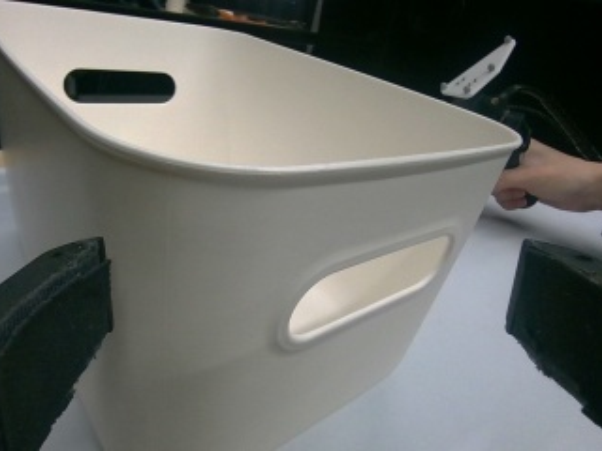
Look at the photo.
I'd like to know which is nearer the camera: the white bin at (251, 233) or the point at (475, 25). Going with the white bin at (251, 233).
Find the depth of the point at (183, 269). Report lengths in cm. Estimated at 10.0 cm.
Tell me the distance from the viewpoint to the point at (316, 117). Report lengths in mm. 287 mm or so.
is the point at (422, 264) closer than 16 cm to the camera No.
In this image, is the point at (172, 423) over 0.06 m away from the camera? Yes.
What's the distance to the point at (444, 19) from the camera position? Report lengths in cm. 104.7 cm, roughly.
